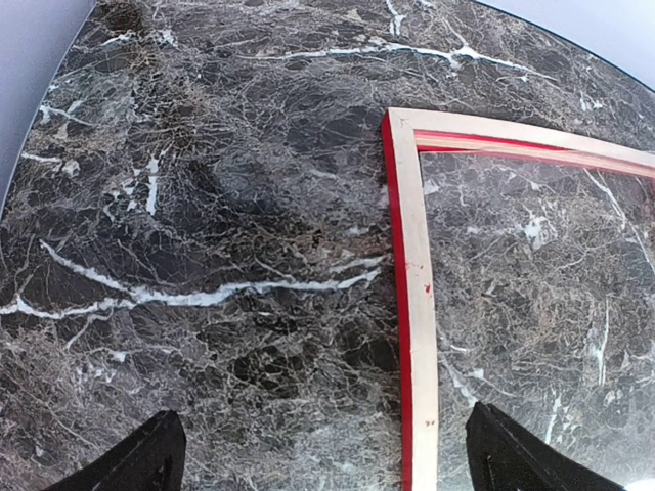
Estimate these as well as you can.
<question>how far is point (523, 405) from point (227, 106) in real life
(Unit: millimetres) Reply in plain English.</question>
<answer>I'd say 287 millimeters.</answer>
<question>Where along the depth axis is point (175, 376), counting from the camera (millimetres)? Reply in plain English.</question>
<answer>The depth is 182 millimeters.</answer>
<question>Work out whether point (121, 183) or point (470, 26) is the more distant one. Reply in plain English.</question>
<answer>Point (470, 26).</answer>
